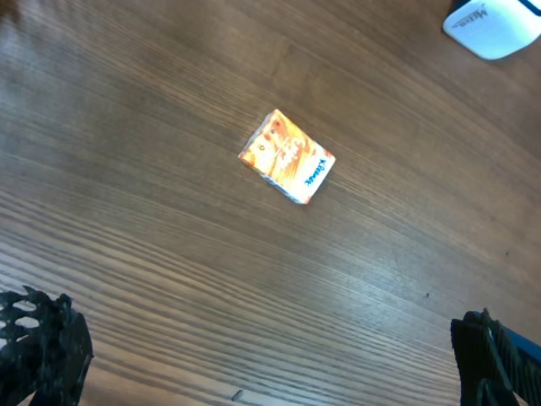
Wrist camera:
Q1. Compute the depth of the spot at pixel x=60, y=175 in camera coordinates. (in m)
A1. 0.293 m

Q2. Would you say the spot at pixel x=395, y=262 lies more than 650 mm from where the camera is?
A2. no

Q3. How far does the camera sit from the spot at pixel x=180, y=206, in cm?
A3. 32.5 cm

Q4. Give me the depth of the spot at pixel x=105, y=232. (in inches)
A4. 12.1 in

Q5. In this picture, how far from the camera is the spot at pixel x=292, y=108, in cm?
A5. 35.3 cm

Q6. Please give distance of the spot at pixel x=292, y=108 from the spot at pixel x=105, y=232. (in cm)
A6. 20.2 cm

